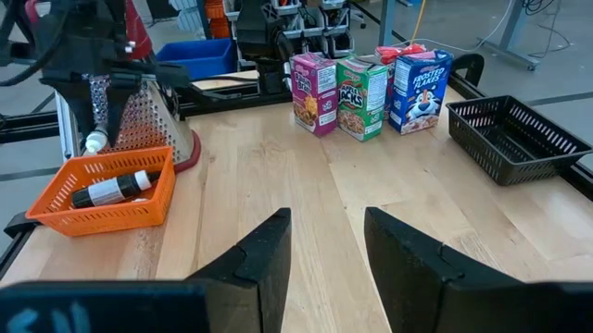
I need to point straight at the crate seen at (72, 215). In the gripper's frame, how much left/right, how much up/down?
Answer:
Left by 10.9 inches; down by 4.7 inches
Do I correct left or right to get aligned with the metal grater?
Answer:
Left
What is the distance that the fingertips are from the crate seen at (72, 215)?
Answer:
14.5 inches
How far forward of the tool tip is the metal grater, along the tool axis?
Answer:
13.0 inches
